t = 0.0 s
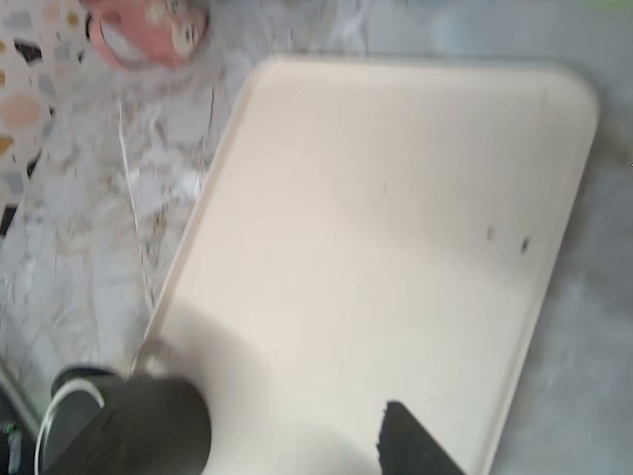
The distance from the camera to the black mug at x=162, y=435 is 10.4 inches.
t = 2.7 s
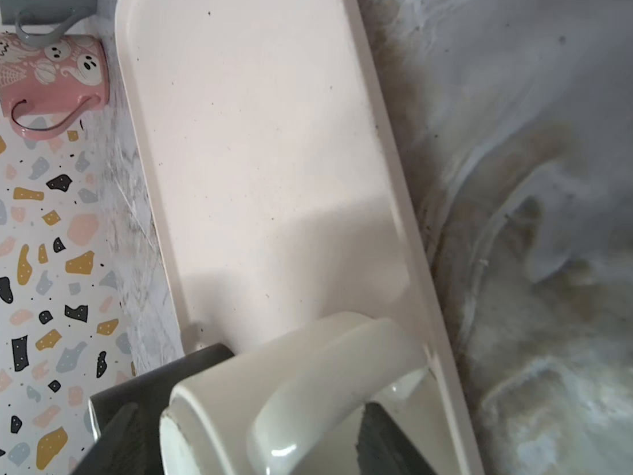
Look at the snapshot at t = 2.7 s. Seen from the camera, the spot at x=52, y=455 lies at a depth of 24.9 inches.
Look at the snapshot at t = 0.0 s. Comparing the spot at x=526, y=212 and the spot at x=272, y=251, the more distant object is the spot at x=272, y=251.
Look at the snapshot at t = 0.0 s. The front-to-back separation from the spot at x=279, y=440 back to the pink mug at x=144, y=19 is 3.0 inches.
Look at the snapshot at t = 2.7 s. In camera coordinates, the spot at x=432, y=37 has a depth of 4.7 inches.
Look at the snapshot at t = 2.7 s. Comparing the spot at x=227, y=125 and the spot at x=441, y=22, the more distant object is the spot at x=227, y=125.
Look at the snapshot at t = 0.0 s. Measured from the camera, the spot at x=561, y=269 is 9.6 inches away.
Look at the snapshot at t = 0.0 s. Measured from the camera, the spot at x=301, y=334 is 11.6 inches away.
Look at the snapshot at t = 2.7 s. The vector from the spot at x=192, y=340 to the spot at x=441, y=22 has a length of 11.9 inches.
